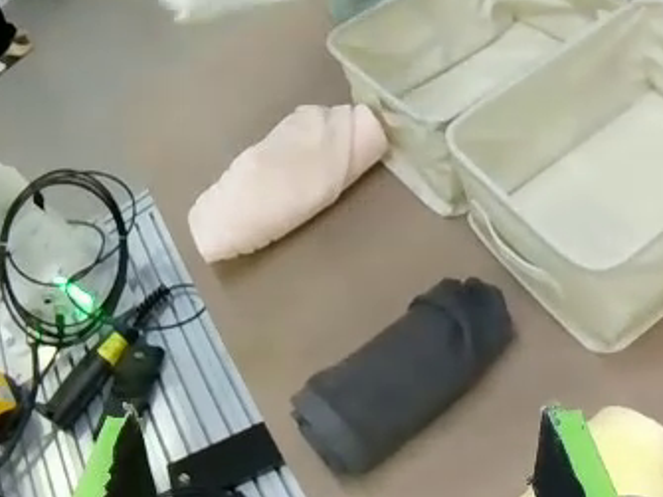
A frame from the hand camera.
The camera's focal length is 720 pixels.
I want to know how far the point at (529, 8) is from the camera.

84.9 cm, roughly.

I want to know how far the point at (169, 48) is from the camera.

295.0 cm, roughly.

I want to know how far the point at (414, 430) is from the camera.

59.8 cm, roughly.

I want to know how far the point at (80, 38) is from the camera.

335.7 cm, roughly.

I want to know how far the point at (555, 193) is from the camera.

71.5 cm, roughly.

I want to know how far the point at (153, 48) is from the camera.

299.4 cm, roughly.

